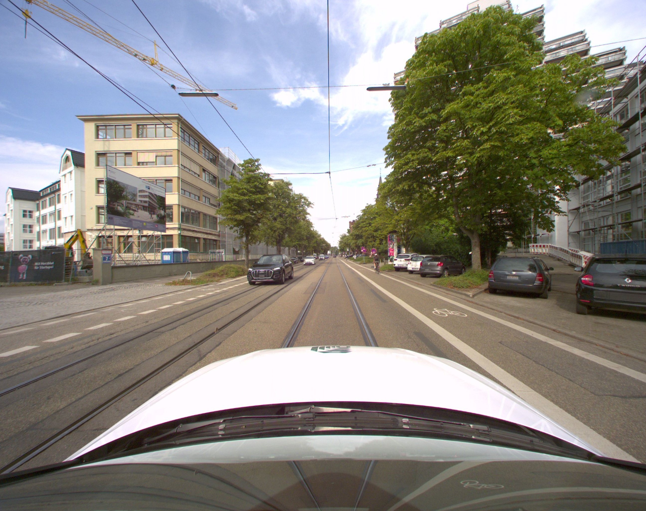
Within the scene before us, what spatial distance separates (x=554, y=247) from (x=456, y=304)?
2117 centimetres

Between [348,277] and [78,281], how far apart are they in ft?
53.5

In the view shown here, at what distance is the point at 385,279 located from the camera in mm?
15042

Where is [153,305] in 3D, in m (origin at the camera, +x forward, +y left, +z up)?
(7.89, 5.69, -1.67)

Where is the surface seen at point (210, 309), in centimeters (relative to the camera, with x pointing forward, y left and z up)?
(709, 343, -159)

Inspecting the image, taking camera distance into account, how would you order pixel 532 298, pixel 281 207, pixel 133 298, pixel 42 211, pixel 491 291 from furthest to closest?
1. pixel 42 211
2. pixel 281 207
3. pixel 133 298
4. pixel 491 291
5. pixel 532 298

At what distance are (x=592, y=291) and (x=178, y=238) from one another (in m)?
39.4

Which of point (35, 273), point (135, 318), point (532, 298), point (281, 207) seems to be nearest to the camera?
point (135, 318)

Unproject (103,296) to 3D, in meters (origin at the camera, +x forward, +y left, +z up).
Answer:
(10.17, 9.41, -1.77)

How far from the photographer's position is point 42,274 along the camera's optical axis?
13489 mm

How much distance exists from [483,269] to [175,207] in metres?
37.0

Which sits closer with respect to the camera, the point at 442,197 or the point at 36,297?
the point at 36,297

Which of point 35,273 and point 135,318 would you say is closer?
point 135,318

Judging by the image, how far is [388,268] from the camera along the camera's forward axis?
22.8 metres

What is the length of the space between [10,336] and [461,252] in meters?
26.1

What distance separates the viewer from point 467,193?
13.0 meters

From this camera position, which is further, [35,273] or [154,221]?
[154,221]

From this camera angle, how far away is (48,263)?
13500mm

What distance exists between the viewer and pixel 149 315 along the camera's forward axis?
6505mm

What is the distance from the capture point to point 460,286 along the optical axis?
1023 centimetres

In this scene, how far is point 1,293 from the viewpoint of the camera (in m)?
10.5

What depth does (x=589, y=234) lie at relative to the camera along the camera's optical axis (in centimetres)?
2149

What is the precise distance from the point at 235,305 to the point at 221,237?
43584mm
